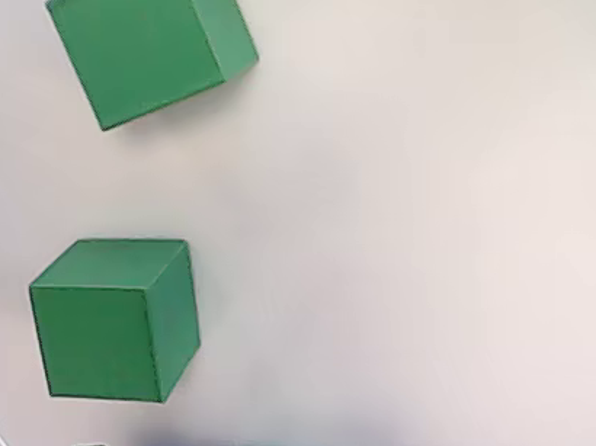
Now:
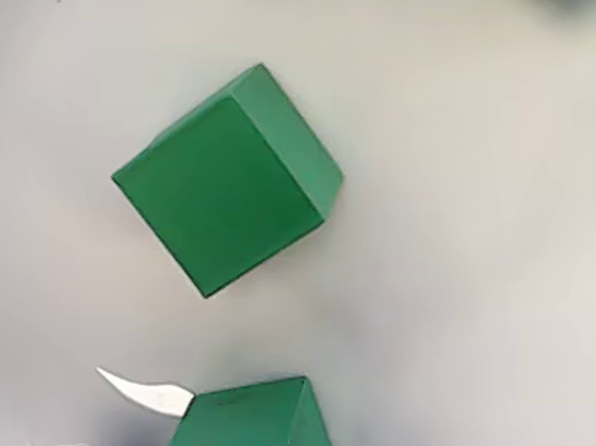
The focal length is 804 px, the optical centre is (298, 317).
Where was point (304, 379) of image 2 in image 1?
[190, 244]
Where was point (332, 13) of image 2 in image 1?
out of view
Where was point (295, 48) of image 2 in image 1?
out of view
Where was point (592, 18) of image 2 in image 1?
out of view
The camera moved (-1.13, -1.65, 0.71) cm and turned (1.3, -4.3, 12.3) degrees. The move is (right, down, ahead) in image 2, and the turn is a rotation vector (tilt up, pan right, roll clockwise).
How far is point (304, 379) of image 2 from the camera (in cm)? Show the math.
In image 1: (190, 244)
Lens distortion: small
Corrected for the turn = (190, 244) rotated by (-1.3, 4.3, -12.3) degrees = (240, 281)
Parallax in y = 281 - 379 = -98 px
Pixels from centre = 281 - 317 = -36 px
Depth = (focal length * move down - pixels from centre * move ahead) / parallax = (804 * (-1.65) - (-36) * 0.71) / (-98) = (-1326.6 - (-25.56)) / (-98) = -1301.04 / (-98) = 13.3 cm
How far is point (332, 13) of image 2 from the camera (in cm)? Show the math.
In image 1: out of view, so can't triangulate
Depth ≈ 10.8 cm
